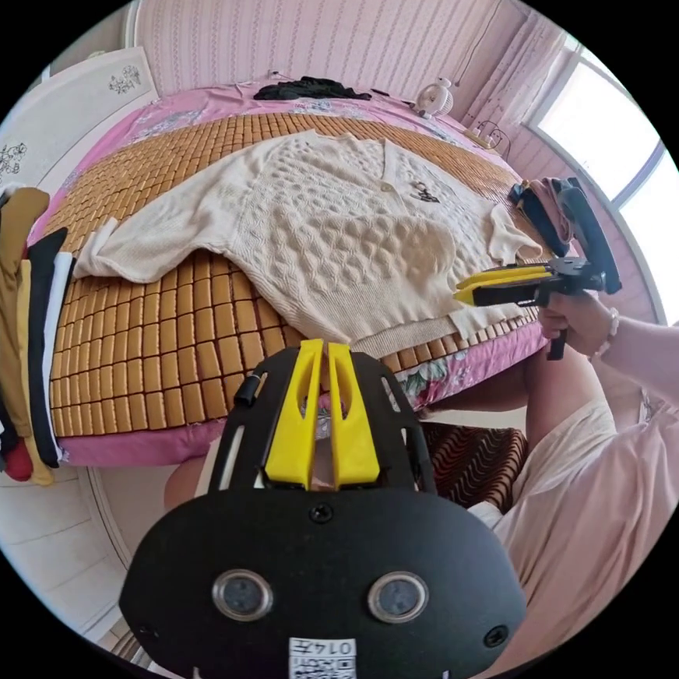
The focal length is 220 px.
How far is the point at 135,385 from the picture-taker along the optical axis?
0.18 meters

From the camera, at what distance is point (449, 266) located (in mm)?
307

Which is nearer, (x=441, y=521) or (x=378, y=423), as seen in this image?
(x=441, y=521)

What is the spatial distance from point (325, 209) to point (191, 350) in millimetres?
275

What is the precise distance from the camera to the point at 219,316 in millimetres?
226

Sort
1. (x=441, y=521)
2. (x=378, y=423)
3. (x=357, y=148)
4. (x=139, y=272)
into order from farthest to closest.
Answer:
(x=357, y=148)
(x=139, y=272)
(x=378, y=423)
(x=441, y=521)

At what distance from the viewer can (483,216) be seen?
17.15 inches

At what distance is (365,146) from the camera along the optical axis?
44.6 cm

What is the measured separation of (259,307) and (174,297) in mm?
115

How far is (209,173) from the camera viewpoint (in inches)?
11.81

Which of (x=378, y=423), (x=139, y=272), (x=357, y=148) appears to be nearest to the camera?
(x=378, y=423)

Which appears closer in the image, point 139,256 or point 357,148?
point 139,256

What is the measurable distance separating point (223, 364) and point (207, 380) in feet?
0.08

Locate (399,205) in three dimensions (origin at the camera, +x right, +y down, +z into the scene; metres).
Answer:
(0.113, -0.246, 0.353)

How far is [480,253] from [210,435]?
525mm

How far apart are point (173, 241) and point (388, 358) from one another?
1.088 ft

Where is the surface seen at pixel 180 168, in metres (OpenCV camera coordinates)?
(-0.340, -0.373, 0.307)

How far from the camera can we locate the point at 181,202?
0.866 feet

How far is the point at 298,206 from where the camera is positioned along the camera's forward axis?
297mm

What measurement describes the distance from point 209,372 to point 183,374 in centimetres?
3.2

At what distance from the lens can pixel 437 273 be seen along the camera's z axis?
0.990 feet

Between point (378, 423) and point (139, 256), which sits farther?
point (139, 256)

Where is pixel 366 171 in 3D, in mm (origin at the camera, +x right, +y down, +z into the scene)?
(61, -357, 387)
